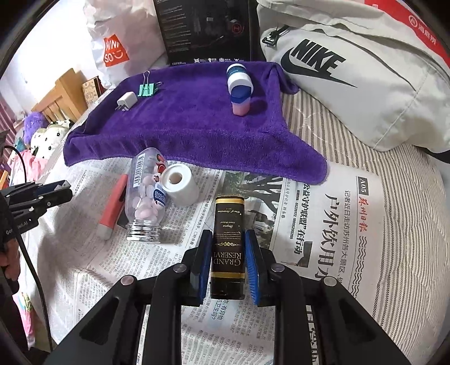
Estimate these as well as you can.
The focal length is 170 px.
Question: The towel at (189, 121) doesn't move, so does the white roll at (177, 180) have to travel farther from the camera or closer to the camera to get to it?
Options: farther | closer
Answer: farther

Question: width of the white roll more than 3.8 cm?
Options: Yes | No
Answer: No

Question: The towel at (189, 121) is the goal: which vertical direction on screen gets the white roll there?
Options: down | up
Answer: up

